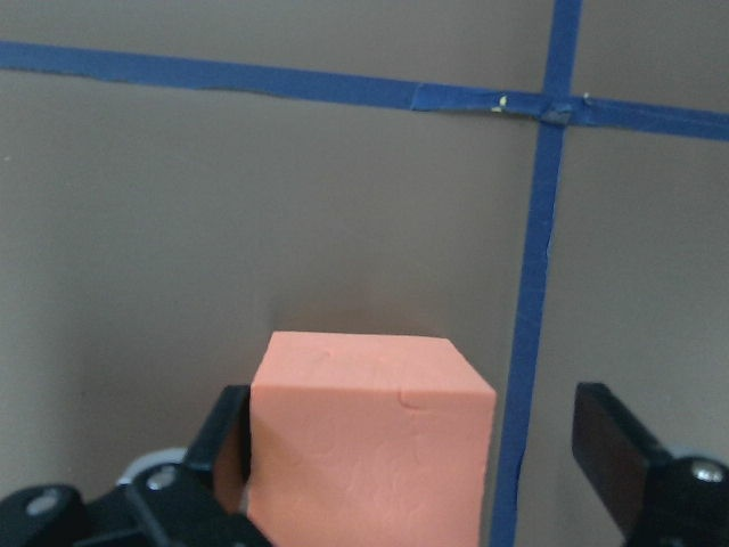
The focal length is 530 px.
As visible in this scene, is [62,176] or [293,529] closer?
[293,529]

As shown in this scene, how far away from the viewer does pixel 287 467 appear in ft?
0.431

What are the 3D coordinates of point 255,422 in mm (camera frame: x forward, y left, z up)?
(130, 29, -37)

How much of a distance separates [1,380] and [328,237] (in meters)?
0.124

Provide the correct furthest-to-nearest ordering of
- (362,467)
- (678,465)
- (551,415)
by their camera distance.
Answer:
(551,415) → (362,467) → (678,465)

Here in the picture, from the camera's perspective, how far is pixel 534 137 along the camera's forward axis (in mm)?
189

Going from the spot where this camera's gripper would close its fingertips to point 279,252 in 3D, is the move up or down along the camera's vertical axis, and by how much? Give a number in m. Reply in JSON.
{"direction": "up", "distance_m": 0.045}

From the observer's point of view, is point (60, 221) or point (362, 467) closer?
point (362, 467)

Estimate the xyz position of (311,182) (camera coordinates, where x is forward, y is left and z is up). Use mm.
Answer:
(185, 22, 31)

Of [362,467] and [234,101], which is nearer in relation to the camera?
[362,467]

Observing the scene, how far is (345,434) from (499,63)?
0.135 meters

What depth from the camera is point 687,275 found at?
0.648ft

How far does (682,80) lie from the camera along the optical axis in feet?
0.624

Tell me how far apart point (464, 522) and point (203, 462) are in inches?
2.67

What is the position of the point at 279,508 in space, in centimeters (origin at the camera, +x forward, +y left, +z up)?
(13.2, 2.3, -5.9)

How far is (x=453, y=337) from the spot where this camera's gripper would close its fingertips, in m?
0.041

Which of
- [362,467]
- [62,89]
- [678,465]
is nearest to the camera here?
[678,465]

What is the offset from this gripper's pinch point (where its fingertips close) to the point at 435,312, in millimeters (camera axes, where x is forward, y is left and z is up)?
(33, -11, 24)

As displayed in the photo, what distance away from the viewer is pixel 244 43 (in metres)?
0.179

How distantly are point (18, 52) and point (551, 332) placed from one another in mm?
206

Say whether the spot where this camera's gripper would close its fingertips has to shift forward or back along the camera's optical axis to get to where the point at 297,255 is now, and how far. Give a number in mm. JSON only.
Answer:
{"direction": "forward", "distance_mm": 28}

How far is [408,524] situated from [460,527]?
1.3cm

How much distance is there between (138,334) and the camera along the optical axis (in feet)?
0.609

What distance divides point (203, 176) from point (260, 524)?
0.112 metres

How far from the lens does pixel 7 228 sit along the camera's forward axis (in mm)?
179

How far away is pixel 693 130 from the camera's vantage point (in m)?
0.192

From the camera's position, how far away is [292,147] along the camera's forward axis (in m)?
0.183
